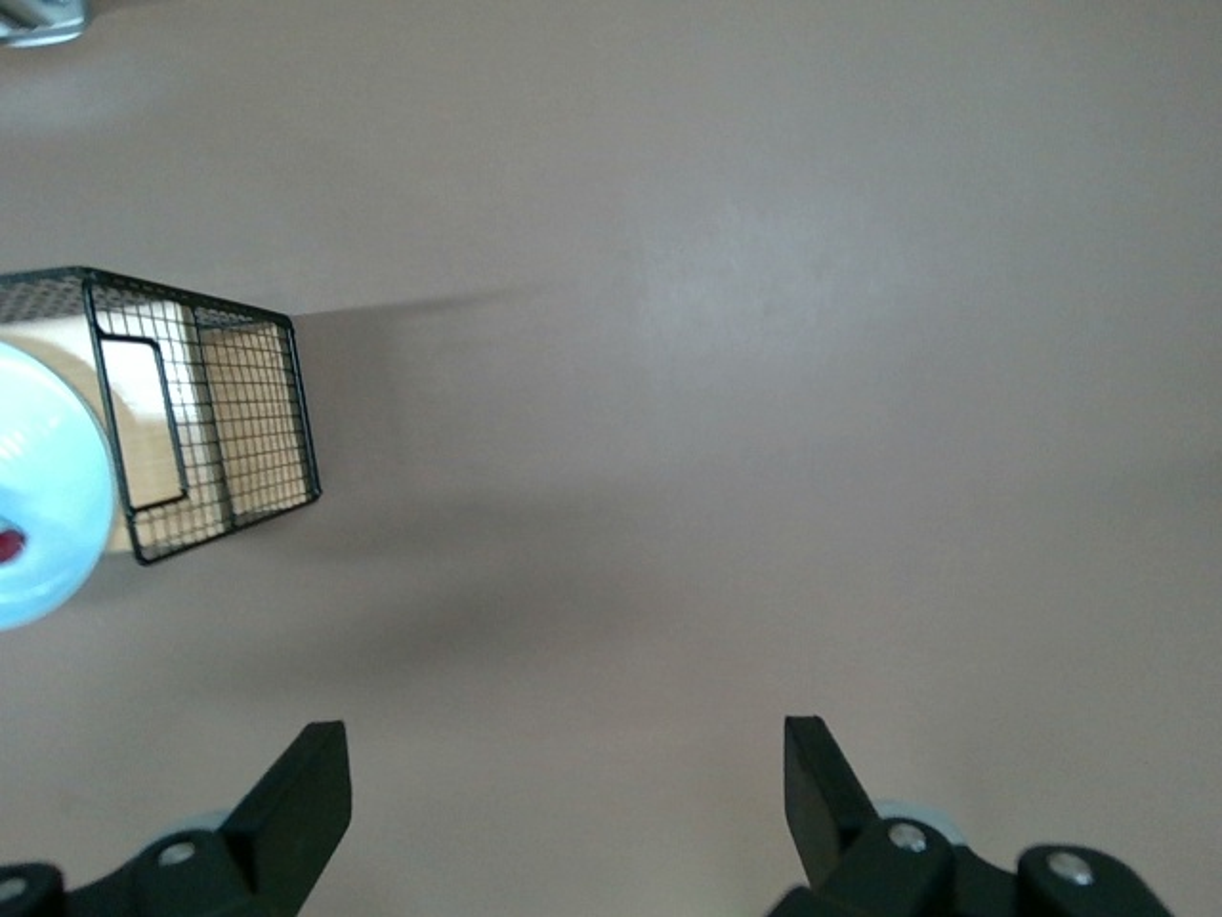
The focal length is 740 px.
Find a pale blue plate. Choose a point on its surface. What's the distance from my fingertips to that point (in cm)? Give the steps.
Where the fingertips would meet: pixel (567, 730), depth ≈ 16.4 cm
Pale blue plate: pixel (58, 472), depth ≈ 46.0 cm
Ahead = object depth - fingertip depth = 46.0 - 16.4 = 29.6 cm
Right of the fingertips ≈ -34.0 cm
Down from the fingertips ≈ -5.3 cm
Distance = √(ahead² + right² + down²) = √(29.6² + (-34.0)² + (-5.3)²) = 45.4 cm
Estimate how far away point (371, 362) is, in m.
0.621
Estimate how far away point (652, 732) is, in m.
0.656
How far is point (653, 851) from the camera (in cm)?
66.8
